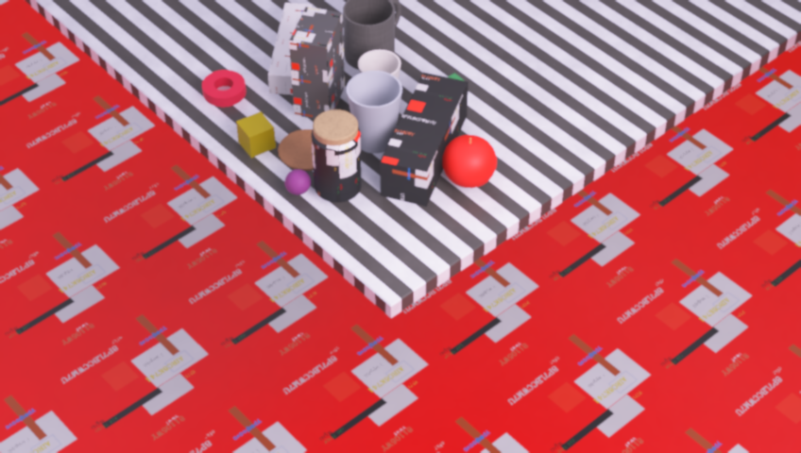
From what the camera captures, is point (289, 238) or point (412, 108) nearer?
point (412, 108)

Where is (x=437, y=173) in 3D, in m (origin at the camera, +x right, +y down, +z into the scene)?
(0.058, -0.082, 2.384)

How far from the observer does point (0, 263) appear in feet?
11.342

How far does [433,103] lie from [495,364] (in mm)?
986

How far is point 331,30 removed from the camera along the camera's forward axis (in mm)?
2408

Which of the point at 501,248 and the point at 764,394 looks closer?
the point at 764,394

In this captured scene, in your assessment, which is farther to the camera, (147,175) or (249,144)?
(147,175)

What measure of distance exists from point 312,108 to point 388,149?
0.202 metres

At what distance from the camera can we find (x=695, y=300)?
3381 millimetres

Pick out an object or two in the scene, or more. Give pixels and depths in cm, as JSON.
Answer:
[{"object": "mug", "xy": [368, 27], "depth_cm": 251.3}, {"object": "cup", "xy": [375, 108], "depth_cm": 235.7}]

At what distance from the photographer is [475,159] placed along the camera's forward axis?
7.664 feet

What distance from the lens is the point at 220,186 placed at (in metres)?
3.625

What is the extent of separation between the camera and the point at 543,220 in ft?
11.642

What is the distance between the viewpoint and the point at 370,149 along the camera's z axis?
2.438 m

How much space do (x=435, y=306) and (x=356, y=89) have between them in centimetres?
103.9

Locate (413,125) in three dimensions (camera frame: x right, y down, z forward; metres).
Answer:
(0.020, -0.156, 2.379)

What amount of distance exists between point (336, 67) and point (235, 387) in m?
0.982

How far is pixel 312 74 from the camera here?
2.429 meters
